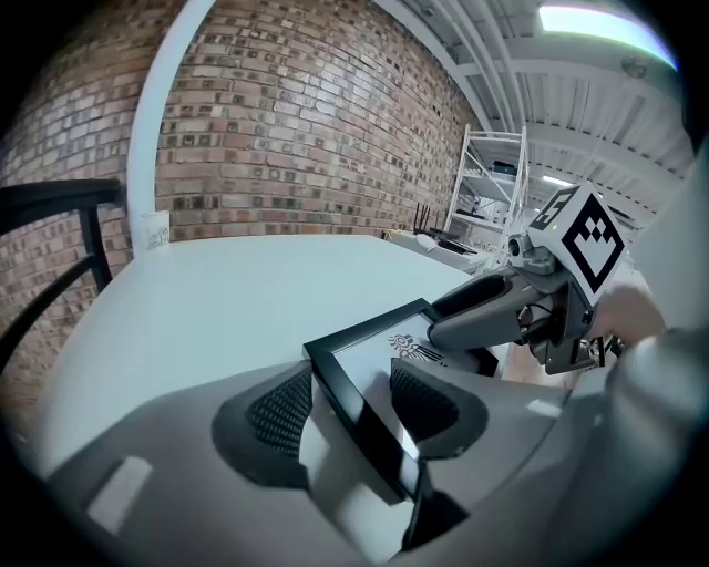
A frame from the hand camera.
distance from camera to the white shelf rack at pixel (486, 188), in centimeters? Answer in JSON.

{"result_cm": 158.7}

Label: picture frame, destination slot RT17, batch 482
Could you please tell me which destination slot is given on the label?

The destination slot on the label is RT17.

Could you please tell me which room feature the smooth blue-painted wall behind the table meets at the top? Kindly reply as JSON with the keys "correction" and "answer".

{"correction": "The wall behind the table is not smooth or painted blue; it is made of reddish-brown brick.", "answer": "It meets the white ceiling structure."}

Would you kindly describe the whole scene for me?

A gripper reaches over a pale table in an indoor workspace, where a black-framed picture is being handled together with a second gripper. Behind the table there is a wall, a shelving unit and a ceiling with exposed beams and bright lights.

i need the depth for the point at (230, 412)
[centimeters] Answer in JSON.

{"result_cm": 3.8}

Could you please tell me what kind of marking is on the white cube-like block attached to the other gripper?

Black-and-white square fiducial-style markers

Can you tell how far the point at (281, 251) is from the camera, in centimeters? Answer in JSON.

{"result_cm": 37.1}

